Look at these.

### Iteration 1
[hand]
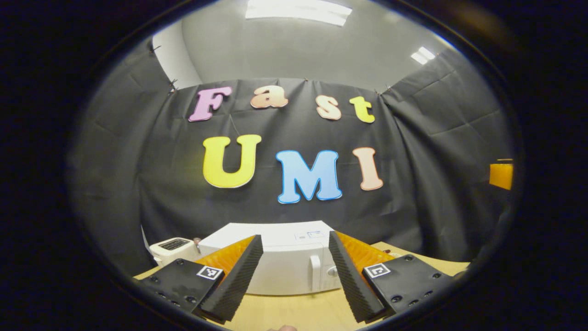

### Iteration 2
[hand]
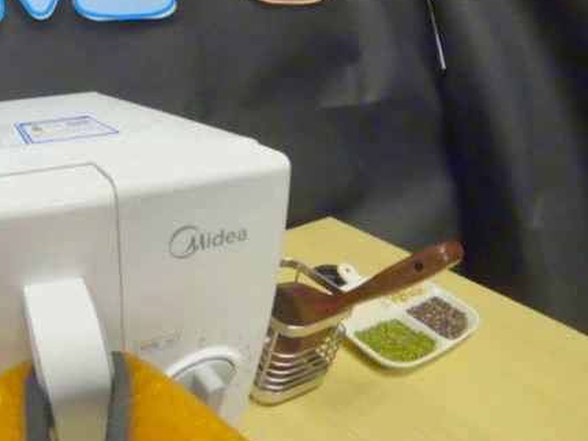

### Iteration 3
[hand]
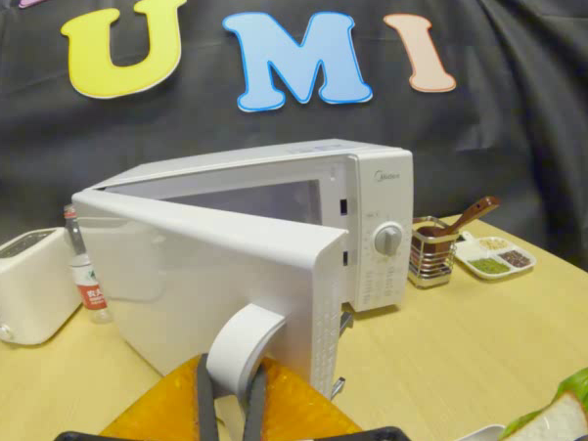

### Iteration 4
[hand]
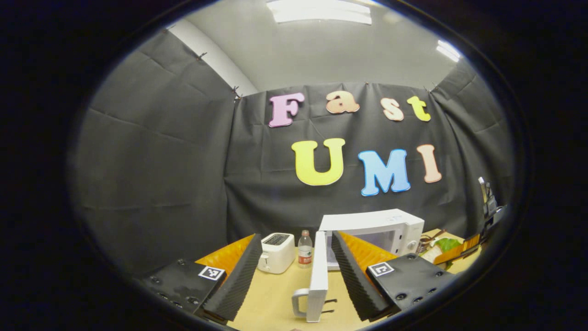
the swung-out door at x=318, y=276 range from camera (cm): 22.1
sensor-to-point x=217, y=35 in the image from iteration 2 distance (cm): 57.6
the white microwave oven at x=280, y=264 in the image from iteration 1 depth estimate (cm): 30.9
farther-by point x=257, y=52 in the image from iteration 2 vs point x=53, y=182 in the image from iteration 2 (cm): 49.5
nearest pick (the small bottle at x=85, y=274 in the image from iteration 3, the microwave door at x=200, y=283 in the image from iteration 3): microwave door
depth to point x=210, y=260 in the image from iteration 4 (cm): 7.8
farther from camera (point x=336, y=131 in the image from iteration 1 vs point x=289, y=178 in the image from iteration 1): point x=336, y=131 in the image from iteration 1
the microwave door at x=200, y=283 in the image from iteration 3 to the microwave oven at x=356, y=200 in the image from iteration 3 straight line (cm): 27.3
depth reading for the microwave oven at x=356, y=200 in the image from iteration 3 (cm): 39.0
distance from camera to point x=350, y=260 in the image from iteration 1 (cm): 8.1
